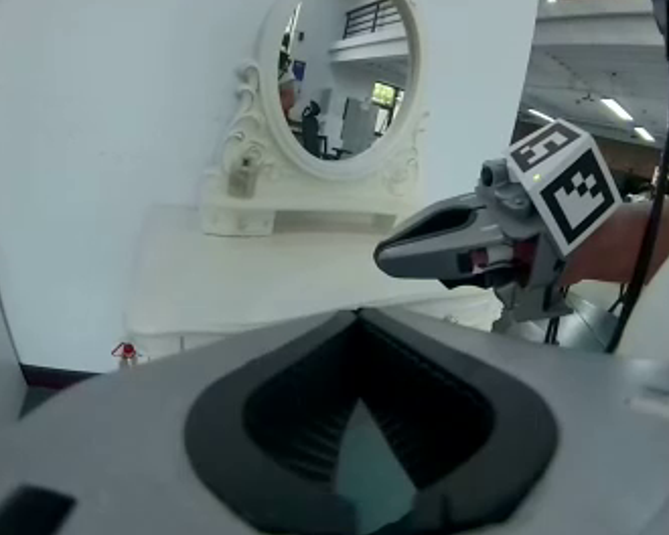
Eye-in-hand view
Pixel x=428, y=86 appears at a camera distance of 945 mm.
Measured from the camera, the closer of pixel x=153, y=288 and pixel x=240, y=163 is pixel x=153, y=288.
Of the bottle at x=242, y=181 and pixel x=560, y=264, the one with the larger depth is the bottle at x=242, y=181.
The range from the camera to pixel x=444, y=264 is 237 mm.
